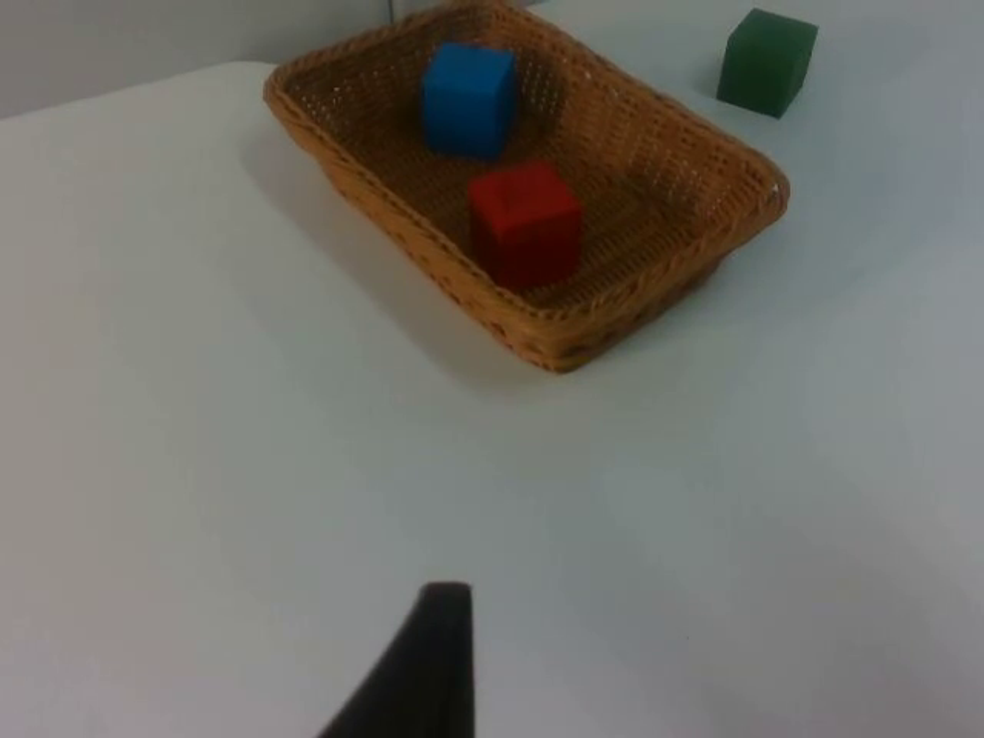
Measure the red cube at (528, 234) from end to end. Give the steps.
Actual span ≈ 6.8 cm
Endpoints: (512, 168), (541, 284)
Span in the image = √((541 − 512)² + (284 − 168)²) = 120 px
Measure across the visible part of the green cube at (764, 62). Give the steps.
Actual span ≈ 5.9 cm
Endpoints: (726, 52), (805, 73)
Span in the image = √((805 − 726)² + (73 − 52)²) = 82 px
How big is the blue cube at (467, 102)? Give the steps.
Actual span ≈ 6.8 cm
Endpoints: (460, 154), (476, 46)
Span in the image = √((476 − 460)² + (154 − 46)²) = 109 px
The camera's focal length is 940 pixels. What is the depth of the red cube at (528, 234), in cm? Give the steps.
Depth = focal length × actual span ÷ span in the image = 940 × 6.8 ÷ 120 = 53.3 cm
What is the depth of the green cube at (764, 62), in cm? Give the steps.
Depth = focal length × actual span ÷ span in the image = 940 × 5.9 ÷ 82 = 67.6 cm
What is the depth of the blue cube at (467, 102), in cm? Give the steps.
Depth = focal length × actual span ÷ span in the image = 940 × 6.8 ÷ 109 = 58.6 cm
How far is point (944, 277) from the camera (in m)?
0.57
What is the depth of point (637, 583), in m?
0.44
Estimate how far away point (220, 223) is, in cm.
59.8
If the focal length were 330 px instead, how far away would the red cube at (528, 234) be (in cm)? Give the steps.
Depth = focal length × actual span ÷ span in the image = 330 × 6.8 ÷ 120 = 18.7 cm
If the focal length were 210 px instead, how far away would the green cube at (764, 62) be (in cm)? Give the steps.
Depth = focal length × actual span ÷ span in the image = 210 × 5.9 ÷ 82 = 15.1 cm
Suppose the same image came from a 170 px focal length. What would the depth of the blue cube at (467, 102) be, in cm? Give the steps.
Depth = focal length × actual span ÷ span in the image = 170 × 6.8 ÷ 109 = 10.6 cm
